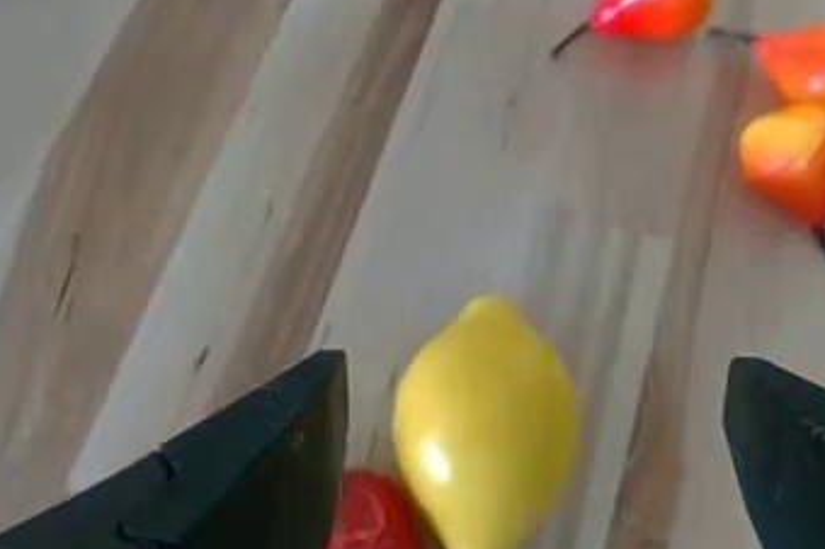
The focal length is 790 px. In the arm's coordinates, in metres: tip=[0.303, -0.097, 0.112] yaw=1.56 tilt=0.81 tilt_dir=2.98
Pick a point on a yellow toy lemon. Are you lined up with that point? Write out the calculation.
Yellow toy lemon: pixel (488, 394)
Going straight down, the gripper lands at: (468, 478)
Gap right in the image ≈ 0.005 m
Gap up in the image ≈ 0.017 m
Image right, in the arm's axes = (cos(yaw), sin(yaw)) = (cos(1.56), sin(1.56)) = (0.011, 1.000)
Image up, in the arm's axes = (-sin(yaw), cos(yaw)) = (-1.000, 0.011)
Move = gap right × image right + gap up × image up = 0.005 × (0.011, 1.000) + 0.017 × (-1.000, 0.011) = (-0.017, 0.005) m
Target = tip + move = (0.303, -0.097) + (-0.017, 0.005) = (0.286, -0.092) m
Distance to move = √((-0.017)² + 0.005²) = 0.018 m
Lined up (within 0.02 m)? 0.018 < 0.02, so yes
